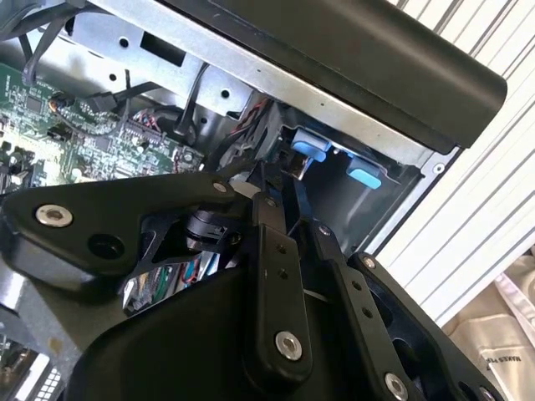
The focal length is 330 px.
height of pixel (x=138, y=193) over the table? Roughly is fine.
around 22 centimetres
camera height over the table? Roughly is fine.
around 29 centimetres
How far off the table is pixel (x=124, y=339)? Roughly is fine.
around 26 centimetres
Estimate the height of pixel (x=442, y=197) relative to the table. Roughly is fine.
around 0 centimetres
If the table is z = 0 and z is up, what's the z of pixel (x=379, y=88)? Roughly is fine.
around 17 centimetres
